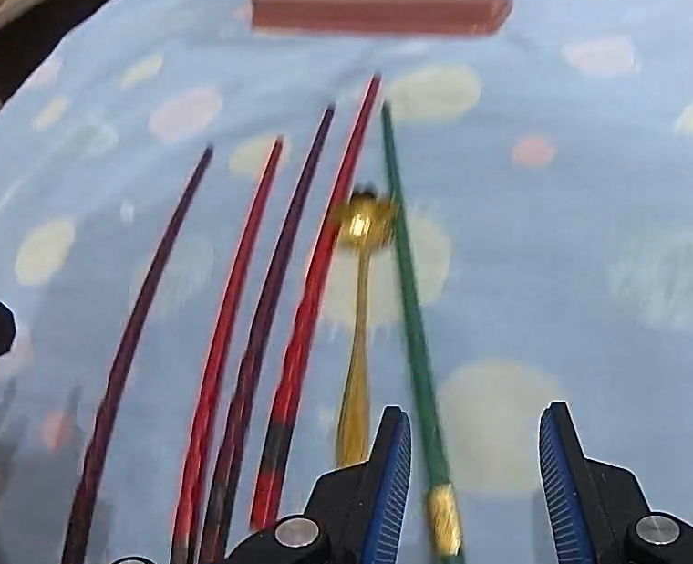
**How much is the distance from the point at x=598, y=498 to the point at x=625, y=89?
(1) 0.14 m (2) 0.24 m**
2

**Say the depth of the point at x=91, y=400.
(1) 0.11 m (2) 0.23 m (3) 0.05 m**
2

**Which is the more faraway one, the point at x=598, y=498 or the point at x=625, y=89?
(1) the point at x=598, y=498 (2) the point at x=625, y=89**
2

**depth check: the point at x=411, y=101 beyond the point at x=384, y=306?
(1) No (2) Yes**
2

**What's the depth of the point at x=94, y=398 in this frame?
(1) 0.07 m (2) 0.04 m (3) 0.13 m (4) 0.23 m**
4

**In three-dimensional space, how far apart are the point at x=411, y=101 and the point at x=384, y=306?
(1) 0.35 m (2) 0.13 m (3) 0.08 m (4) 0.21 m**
2

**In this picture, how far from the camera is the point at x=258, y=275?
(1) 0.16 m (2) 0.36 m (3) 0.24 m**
3

